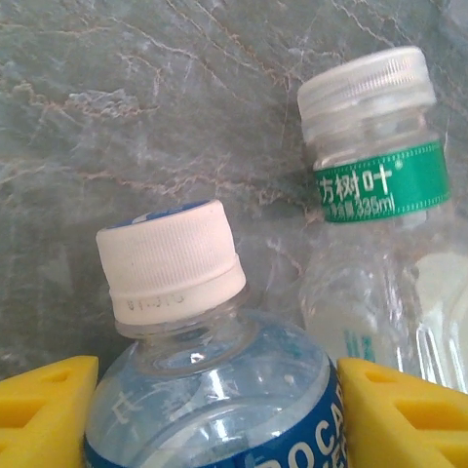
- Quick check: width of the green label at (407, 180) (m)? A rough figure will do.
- 0.02 m
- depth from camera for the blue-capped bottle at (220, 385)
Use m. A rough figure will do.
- 0.07 m
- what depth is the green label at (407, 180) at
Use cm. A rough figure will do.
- 11 cm
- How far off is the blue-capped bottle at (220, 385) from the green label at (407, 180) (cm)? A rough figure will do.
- 8 cm
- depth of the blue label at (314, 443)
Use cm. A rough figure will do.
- 7 cm
